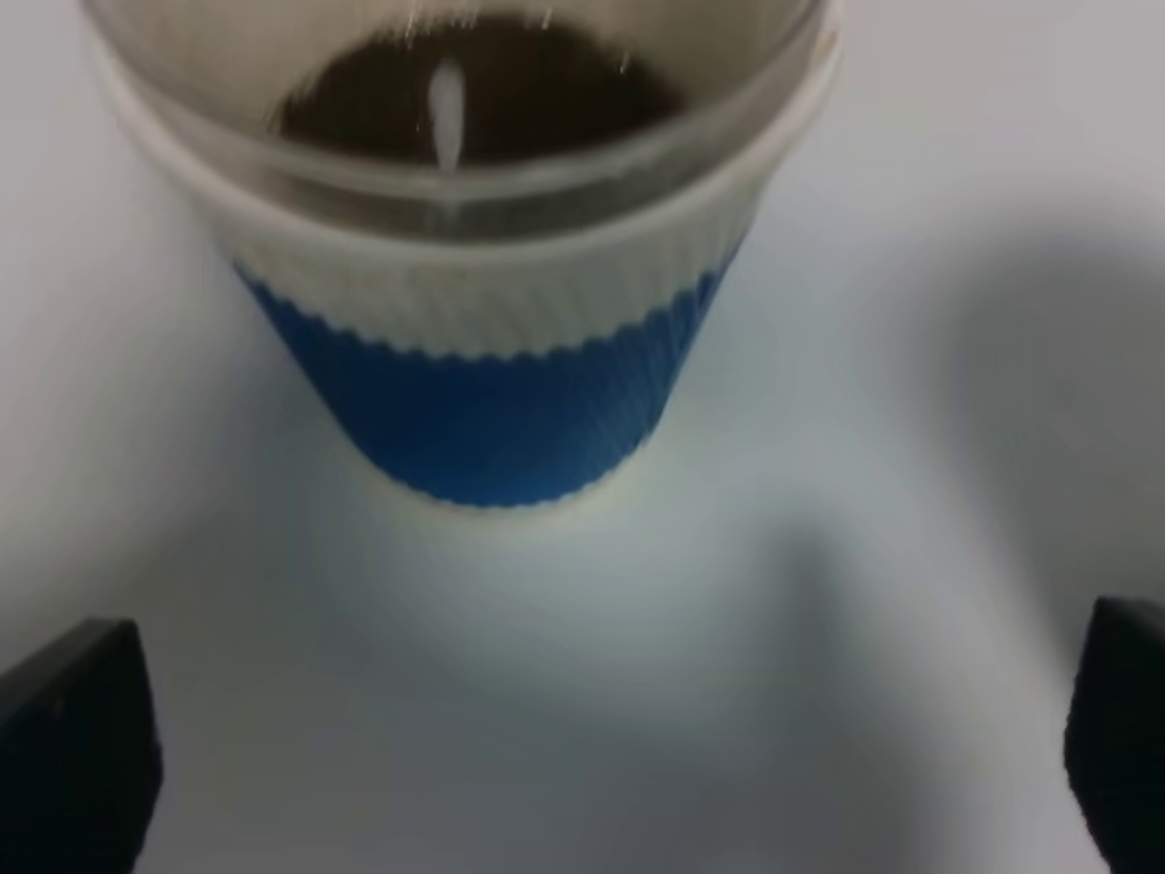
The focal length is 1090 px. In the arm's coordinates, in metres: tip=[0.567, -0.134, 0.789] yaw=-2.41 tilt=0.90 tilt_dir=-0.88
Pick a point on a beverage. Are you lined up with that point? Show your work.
Beverage: at (476, 82)
Where the gripper would land, going straight down: (592, 809)
Offset right in the image ≈ -0.020 m
Offset up in the image ≈ 0.093 m
Image right, in the arm's axes = (cos(yaw), sin(yaw)) = (cos(-2.41), sin(-2.41)) = (-0.744, -0.668)
Image up, in the arm's axes = (-sin(yaw), cos(yaw)) = (0.668, -0.744)
Move = offset right · image right + offset up · image up = -0.020 · (-0.744, -0.668) + 0.093 · (0.668, -0.744) = (0.077, -0.056) m
Goal = tip + move = (0.567, -0.134) + (0.077, -0.056) = (0.644, -0.190) m
Length of the move = √(0.077² + (-0.056)²) = 0.095 m
Lined up (within 0.02 m)? 0.095 ≥ 0.02, so no
